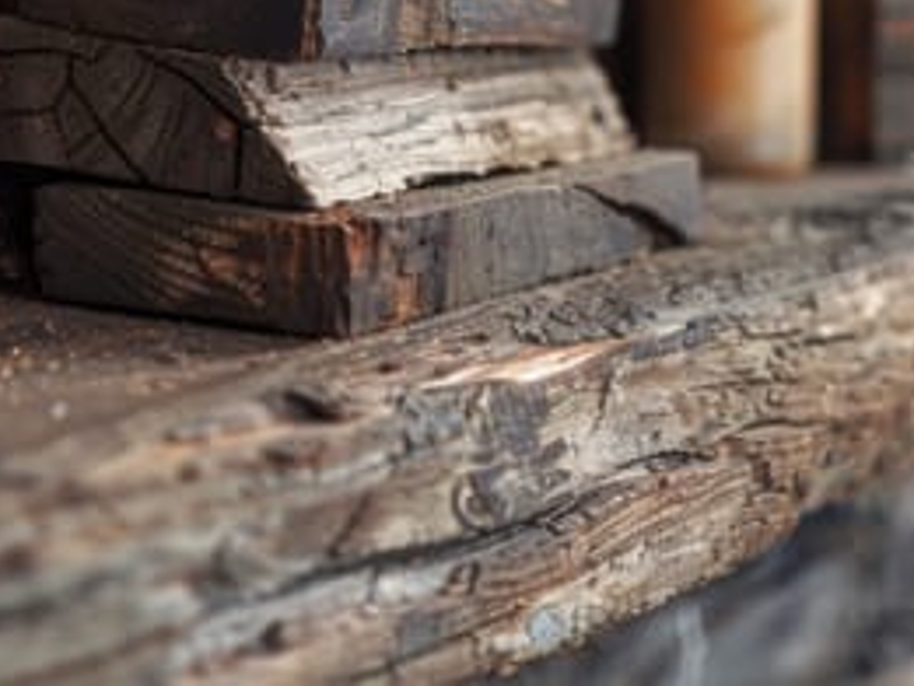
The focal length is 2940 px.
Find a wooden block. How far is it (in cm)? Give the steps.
Location: (358, 243)
Opposite edges: (43, 271), (695, 215)
Span in the image = √((695 - 43)² + (271 - 215)²) = 654 px
True span ≈ 20.1 cm
Depth = focal length × true span / span in the image = 2940 × 20.1 / 654 = 90.4 cm
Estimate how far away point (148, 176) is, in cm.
90.5
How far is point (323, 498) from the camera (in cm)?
79.0
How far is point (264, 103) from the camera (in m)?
0.889
